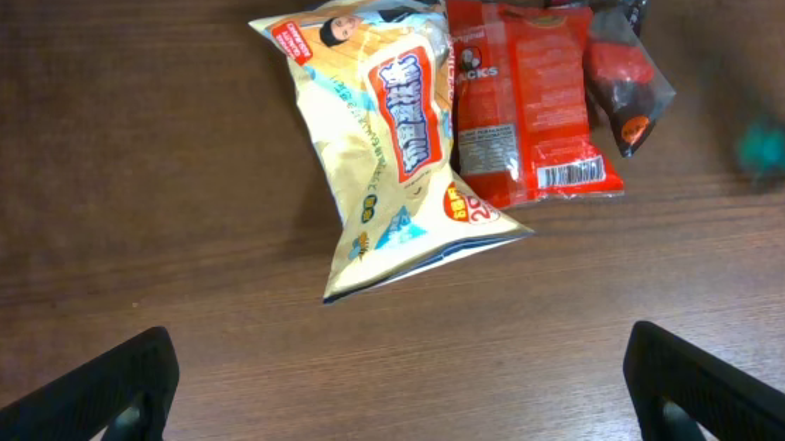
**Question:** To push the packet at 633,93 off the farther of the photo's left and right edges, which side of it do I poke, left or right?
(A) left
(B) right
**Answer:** (B) right

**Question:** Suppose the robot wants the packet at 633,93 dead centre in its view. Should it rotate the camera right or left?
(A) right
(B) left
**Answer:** (A) right

